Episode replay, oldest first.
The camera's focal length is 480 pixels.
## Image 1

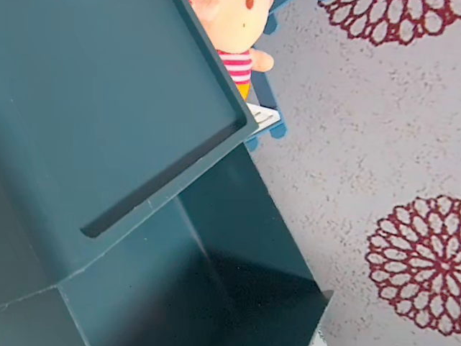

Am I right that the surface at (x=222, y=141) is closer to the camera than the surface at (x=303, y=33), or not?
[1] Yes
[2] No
1
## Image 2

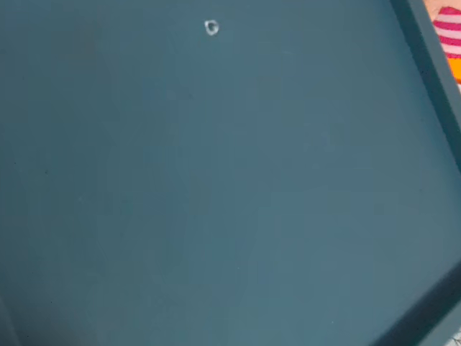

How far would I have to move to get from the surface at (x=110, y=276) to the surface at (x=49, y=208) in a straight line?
1.9 cm
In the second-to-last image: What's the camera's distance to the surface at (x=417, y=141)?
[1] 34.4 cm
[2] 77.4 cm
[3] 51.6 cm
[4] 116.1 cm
2
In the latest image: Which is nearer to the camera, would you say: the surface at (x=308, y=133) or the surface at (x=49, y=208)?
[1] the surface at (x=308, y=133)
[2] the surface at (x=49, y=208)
2
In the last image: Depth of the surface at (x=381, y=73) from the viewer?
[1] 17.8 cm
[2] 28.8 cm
1
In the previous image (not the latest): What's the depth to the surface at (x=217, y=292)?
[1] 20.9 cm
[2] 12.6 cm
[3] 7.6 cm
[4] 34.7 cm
4
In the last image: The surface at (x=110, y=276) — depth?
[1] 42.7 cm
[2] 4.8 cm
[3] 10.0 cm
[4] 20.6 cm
3
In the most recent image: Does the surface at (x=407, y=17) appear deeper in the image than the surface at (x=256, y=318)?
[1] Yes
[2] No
1
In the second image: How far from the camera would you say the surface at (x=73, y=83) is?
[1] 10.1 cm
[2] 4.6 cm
1
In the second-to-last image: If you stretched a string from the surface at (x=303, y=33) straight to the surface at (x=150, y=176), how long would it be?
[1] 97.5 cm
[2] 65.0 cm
2
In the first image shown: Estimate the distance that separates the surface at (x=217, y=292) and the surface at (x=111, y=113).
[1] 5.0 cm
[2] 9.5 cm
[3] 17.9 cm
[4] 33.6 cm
3
